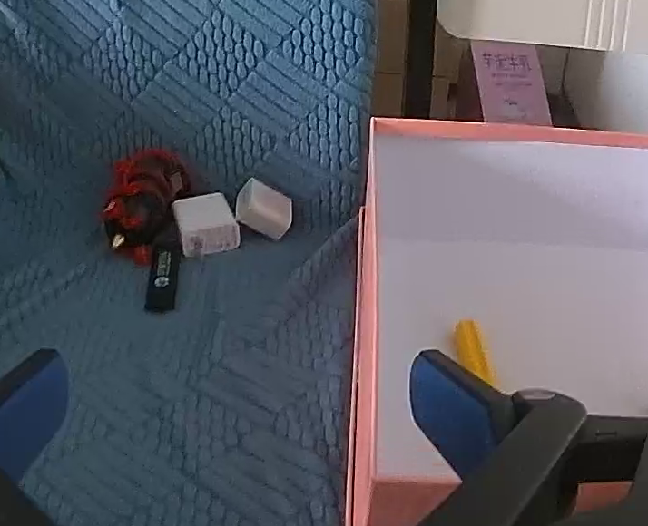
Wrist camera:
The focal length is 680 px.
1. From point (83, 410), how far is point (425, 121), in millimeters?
about 322 mm
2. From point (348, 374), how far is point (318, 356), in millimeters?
about 27 mm
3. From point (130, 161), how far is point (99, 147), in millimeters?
about 31 mm
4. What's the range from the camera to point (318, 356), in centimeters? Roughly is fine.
about 47 cm
